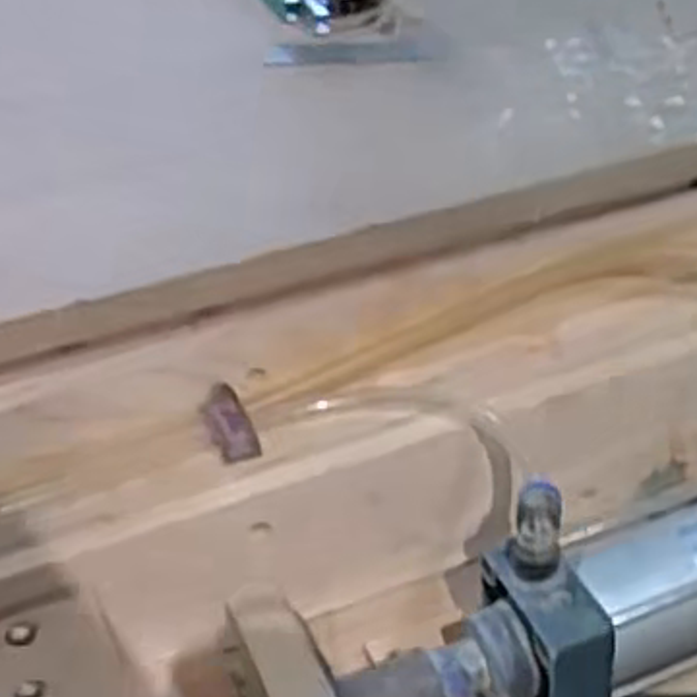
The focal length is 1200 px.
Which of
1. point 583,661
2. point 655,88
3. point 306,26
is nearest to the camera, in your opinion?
point 583,661

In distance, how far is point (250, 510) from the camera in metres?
0.498

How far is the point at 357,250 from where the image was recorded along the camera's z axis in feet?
1.711

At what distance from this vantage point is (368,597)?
54.5 centimetres

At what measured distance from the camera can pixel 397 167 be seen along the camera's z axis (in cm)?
55.6

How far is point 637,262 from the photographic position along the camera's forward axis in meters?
0.576

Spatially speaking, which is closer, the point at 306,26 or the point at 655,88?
the point at 655,88

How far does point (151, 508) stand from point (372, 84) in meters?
0.276

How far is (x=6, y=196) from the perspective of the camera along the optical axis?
23.02 inches

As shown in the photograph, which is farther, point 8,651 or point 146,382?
point 146,382

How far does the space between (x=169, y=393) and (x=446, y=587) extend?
6.06 inches

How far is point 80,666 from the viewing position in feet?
1.476

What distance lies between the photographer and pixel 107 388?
0.513 meters

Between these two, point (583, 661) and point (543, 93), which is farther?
point (543, 93)

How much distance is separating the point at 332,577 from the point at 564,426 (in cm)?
12.5

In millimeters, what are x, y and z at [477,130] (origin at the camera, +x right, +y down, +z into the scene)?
(62, -103, 580)

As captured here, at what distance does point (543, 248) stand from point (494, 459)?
107 mm

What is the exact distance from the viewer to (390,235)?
524mm

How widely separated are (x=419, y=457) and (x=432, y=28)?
1.016 feet

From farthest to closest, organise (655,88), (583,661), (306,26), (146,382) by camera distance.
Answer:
1. (306,26)
2. (655,88)
3. (146,382)
4. (583,661)

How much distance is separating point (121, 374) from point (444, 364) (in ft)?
0.475

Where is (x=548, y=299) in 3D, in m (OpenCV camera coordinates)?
(0.096, -0.024, 0.570)

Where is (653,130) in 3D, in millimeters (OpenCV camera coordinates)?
(146, -104, 572)
